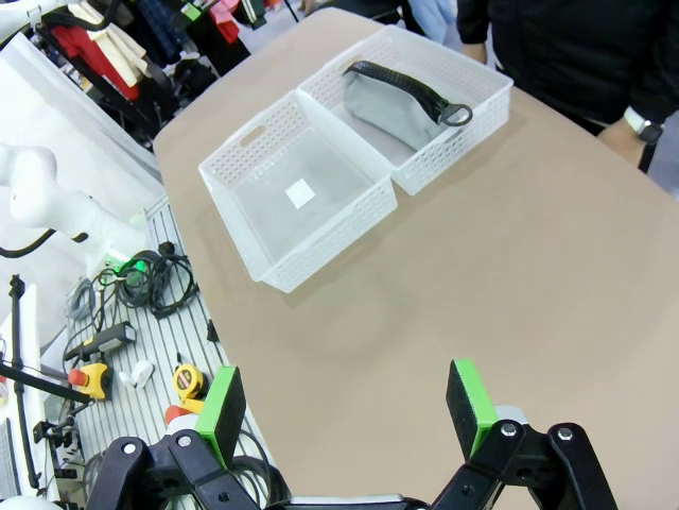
estimated 3D distance, the spot at pixel (284, 354) to the spot at pixel (185, 232) = 33.7 cm
nearer of the spot at pixel (267, 191) and the spot at pixel (224, 107) = The spot at pixel (267, 191)
range to the spot at pixel (185, 232) = 67.5 cm
the spot at pixel (303, 115) to the spot at pixel (628, 301) dist = 57.1 cm
the spot at pixel (284, 354) camera range = 48.3 cm
range to the spot at pixel (628, 301) = 34.0 cm
proximity winner the spot at pixel (303, 115) vs the spot at pixel (455, 218) = The spot at pixel (455, 218)
